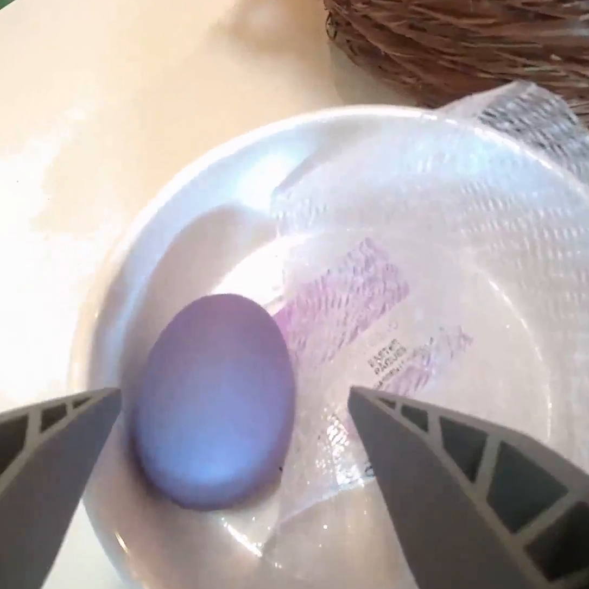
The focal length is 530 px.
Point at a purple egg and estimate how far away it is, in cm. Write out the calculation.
Position in the image: (231, 360)
Opposite edges: (200, 508), (229, 294)
Apparent size = √((229 − 200)² + (508 − 294)²) = 216 px
Real size ≈ 5.2 cm
Depth = focal length × real size / apparent size = 530 × 5.2 / 216 = 12.8 cm
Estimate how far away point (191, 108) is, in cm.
23.3
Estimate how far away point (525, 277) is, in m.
0.134
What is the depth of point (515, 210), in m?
0.133
